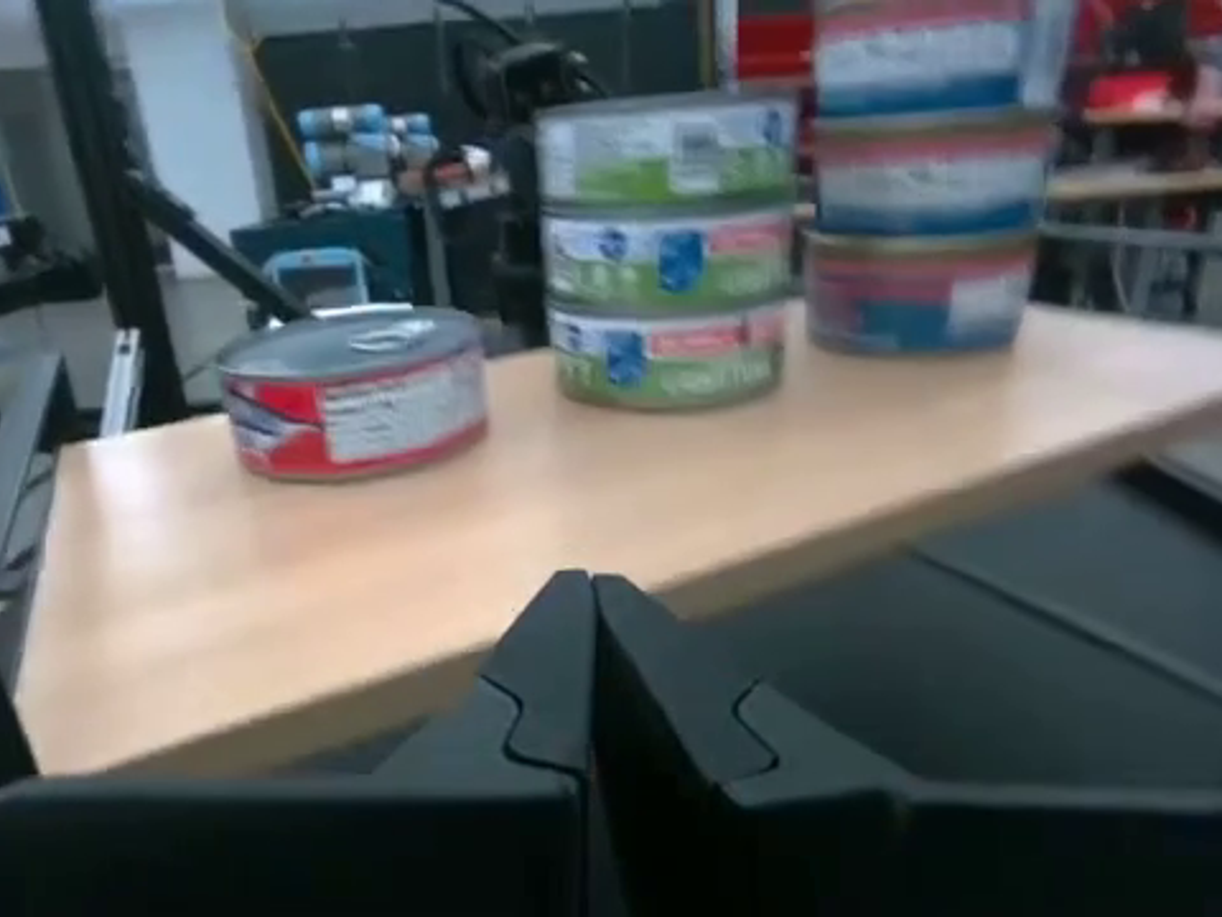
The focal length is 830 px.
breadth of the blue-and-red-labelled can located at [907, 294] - 4.1 cm.
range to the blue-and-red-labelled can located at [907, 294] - 29.5 cm.
